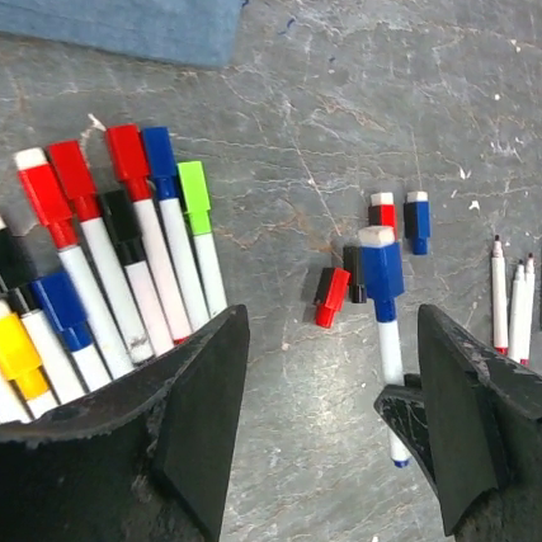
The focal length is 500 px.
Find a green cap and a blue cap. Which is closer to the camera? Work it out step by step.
Green cap: at (192, 170), depth ≈ 23.4 cm
Blue cap: at (53, 290), depth ≈ 20.1 cm
Depths: 20.1 < 23.4
Answer: blue cap
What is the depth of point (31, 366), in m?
0.196
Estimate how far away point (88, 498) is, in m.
0.055
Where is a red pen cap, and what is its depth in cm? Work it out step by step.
Pixel: (36, 175)
Endpoints: (25, 150), (67, 245)
Size in pixels = √((67 − 25)² + (245 − 150)²) = 104 px
True size ≈ 4.1 cm
Distance = focal length × true size ÷ size in pixels = 500 × 4.1 ÷ 104 = 19.7 cm
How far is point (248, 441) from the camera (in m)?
0.258
